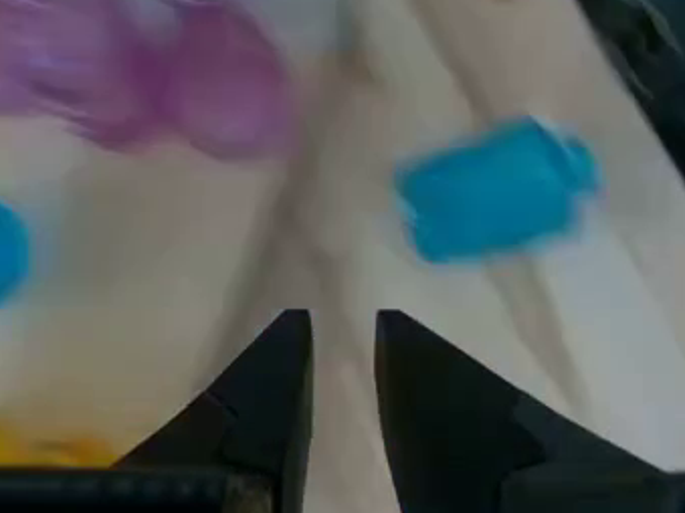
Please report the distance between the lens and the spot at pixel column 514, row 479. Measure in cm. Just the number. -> 6.0
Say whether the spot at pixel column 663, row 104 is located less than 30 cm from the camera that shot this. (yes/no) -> No
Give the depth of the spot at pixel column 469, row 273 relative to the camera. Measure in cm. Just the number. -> 39.7
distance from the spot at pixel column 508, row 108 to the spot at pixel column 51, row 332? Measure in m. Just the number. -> 0.300
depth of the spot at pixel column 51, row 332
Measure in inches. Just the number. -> 13.4
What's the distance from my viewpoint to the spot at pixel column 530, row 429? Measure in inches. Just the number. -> 2.7
